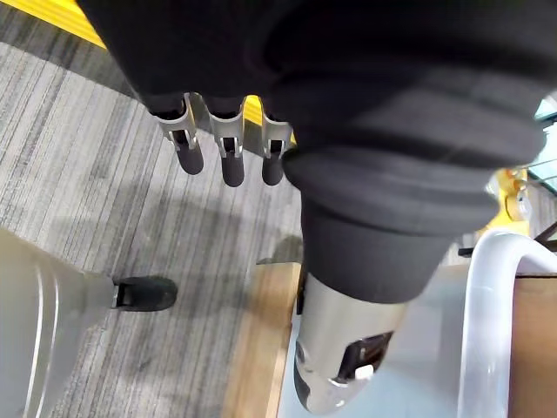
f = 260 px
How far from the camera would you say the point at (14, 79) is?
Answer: 18.7 in
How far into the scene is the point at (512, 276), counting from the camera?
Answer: 7.5 in
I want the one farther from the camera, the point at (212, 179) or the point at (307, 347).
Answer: the point at (212, 179)
